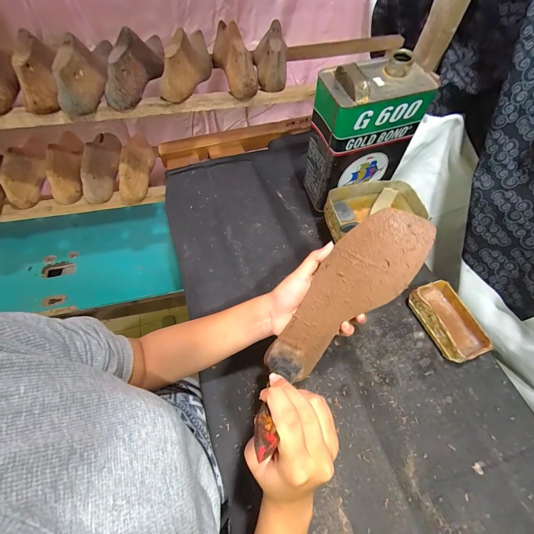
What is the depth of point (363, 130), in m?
0.455
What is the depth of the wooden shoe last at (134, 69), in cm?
48.9
